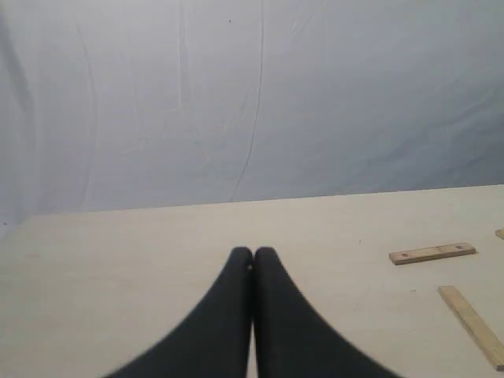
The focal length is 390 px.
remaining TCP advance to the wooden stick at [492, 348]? Looks like 179mm.
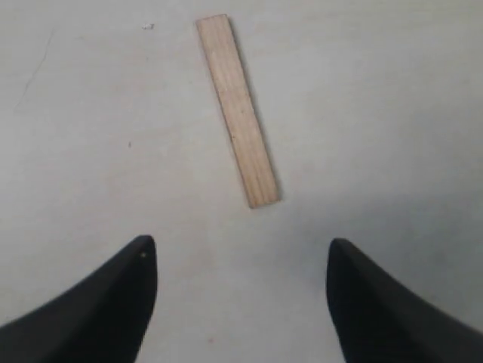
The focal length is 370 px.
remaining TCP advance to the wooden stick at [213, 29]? Looks like 126mm.
